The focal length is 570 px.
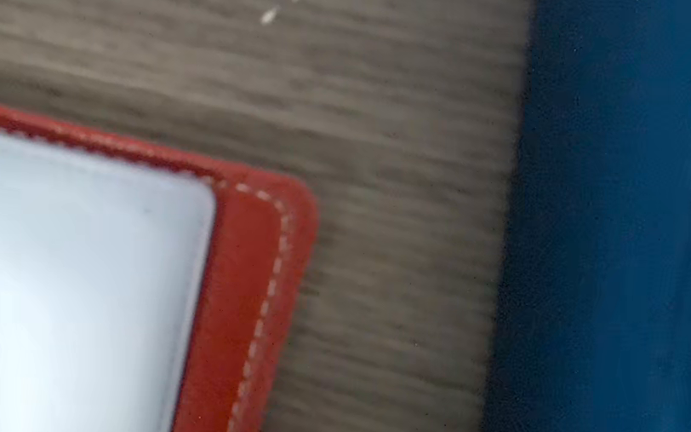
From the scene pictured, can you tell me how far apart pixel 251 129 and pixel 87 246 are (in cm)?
2.8

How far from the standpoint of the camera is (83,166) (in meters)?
0.07

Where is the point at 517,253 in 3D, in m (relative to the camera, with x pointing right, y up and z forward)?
(0.020, -0.005, 0.086)

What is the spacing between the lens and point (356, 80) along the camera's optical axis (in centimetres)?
8.2

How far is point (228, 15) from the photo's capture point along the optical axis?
0.08 metres

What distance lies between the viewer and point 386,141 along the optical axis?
0.276ft

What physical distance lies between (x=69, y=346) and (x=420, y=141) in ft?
0.18

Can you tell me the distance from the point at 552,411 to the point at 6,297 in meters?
0.07

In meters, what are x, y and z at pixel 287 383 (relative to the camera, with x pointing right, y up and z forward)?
(-0.009, -0.023, 0.087)

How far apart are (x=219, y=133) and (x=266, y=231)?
0.01 metres

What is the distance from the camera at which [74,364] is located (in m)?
0.07

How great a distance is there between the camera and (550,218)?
0.08 m

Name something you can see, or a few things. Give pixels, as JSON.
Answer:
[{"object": "milky clear plastic pocket leaf", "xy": [31, 325]}]

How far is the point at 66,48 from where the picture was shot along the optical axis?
0.08 m

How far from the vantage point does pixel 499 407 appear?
8.8 cm
